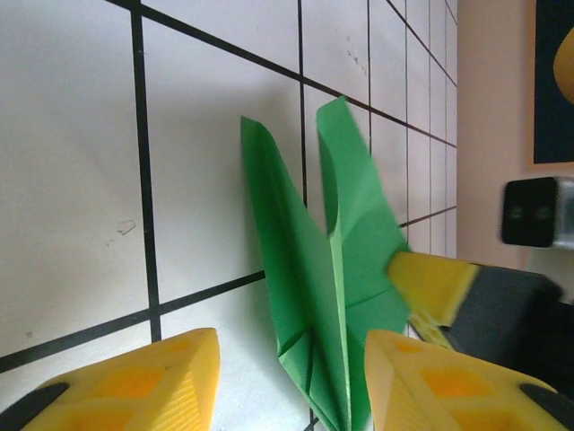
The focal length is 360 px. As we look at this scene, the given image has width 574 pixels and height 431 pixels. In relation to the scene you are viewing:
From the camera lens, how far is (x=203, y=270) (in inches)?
5.45

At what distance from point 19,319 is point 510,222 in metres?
0.244

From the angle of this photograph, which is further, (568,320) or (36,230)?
(568,320)

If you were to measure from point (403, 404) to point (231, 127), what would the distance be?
0.120 metres

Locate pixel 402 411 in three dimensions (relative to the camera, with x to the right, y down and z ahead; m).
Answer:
(0.022, 0.037, 0.067)

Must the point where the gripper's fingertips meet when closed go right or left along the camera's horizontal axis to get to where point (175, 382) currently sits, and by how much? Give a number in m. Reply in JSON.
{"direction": "left", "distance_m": 0.022}

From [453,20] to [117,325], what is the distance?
0.651 meters

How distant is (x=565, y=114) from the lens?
1.850 feet

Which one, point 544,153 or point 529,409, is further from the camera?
point 544,153

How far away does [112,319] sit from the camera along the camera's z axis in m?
0.108

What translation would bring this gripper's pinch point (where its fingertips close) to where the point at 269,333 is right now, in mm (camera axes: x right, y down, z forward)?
(-9, 23, 81)

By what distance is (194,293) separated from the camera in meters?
0.135

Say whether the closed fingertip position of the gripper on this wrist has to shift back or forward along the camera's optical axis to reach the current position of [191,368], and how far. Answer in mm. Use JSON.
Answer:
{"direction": "back", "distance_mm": 23}

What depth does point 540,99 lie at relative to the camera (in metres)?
0.579

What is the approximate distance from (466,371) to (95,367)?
0.074 metres

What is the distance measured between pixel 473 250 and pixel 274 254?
1.918 ft

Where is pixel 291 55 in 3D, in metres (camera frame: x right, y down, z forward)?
(0.003, -0.085, 0.186)

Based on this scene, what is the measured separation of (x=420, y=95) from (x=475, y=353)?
315 millimetres

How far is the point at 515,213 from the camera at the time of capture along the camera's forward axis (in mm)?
216

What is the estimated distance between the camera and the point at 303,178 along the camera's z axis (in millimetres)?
198

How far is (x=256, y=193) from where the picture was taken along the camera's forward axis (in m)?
0.160

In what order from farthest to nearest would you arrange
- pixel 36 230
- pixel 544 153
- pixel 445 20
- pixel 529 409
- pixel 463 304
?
pixel 544 153 → pixel 445 20 → pixel 463 304 → pixel 36 230 → pixel 529 409

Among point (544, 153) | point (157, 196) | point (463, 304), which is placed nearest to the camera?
point (157, 196)

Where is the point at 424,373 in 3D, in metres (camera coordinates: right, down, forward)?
(0.027, 0.030, 0.068)

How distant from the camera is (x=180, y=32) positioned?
12.7cm

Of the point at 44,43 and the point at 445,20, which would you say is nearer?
the point at 44,43

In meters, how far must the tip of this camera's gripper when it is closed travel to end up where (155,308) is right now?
0.053
